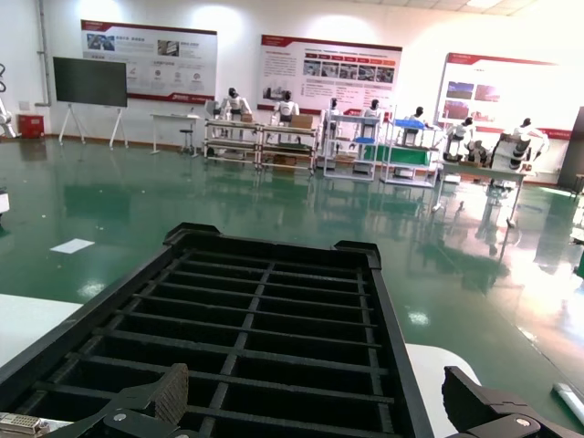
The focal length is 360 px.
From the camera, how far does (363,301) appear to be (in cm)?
46.8

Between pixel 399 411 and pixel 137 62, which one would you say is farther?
pixel 137 62

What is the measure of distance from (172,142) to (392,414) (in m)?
7.192

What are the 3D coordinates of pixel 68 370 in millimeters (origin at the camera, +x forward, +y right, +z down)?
(309, -197, 130)

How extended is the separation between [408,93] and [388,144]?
116.7 centimetres

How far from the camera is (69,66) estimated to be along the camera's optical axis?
607.2 cm

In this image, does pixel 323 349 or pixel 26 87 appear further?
pixel 26 87

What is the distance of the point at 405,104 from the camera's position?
6737 millimetres

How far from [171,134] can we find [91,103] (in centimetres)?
141.6

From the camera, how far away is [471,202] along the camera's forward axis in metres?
5.537

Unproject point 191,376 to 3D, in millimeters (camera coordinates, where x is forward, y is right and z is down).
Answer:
(309, -89, 135)

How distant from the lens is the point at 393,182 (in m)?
6.357

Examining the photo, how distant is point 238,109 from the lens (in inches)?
260.23

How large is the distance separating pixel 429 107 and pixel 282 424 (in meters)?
7.342

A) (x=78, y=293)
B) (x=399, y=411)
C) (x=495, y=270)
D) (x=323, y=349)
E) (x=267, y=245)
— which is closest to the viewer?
(x=399, y=411)

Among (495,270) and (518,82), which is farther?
(518,82)

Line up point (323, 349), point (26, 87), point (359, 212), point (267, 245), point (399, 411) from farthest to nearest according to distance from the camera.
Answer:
point (26, 87) → point (359, 212) → point (267, 245) → point (323, 349) → point (399, 411)

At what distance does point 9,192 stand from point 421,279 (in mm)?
4091

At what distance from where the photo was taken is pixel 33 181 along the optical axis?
13.618ft

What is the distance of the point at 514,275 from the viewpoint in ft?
9.650

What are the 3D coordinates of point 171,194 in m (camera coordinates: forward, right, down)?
(4.230, -1.455, -0.315)

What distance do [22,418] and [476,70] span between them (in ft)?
25.581

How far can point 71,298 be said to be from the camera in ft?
6.393
